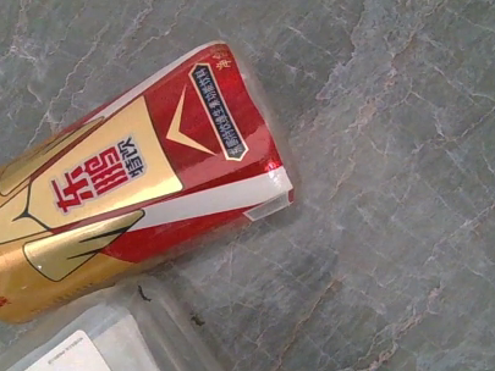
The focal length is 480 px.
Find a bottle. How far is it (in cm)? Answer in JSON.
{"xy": [175, 162], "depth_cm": 17.0}
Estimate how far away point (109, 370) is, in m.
0.184
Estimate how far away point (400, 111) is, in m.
0.221
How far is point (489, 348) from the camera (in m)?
0.210
